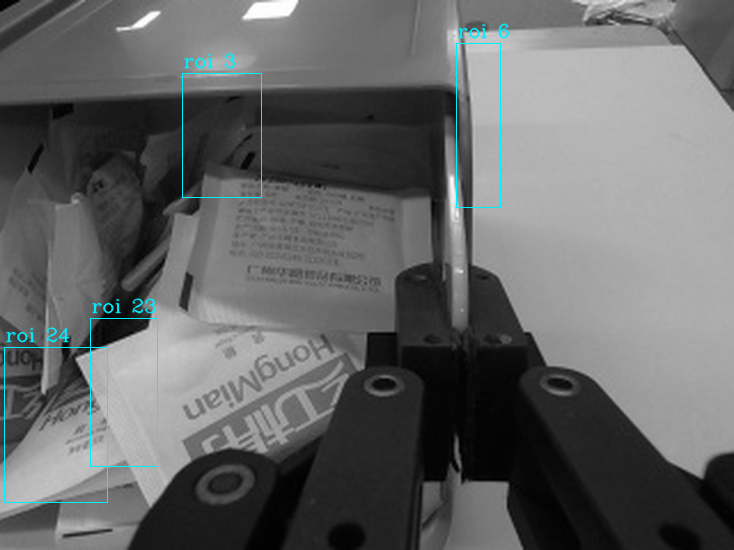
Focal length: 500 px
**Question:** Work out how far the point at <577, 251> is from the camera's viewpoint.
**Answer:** roughly 9.4 inches

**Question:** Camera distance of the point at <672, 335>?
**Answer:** roughly 7.8 inches

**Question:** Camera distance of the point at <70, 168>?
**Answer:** roughly 6.5 inches

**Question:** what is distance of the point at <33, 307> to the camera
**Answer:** roughly 5.7 inches

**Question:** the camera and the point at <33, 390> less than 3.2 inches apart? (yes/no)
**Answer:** no

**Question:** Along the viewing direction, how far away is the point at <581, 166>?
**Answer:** roughly 11.1 inches

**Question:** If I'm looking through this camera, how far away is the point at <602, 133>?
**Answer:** roughly 11.9 inches

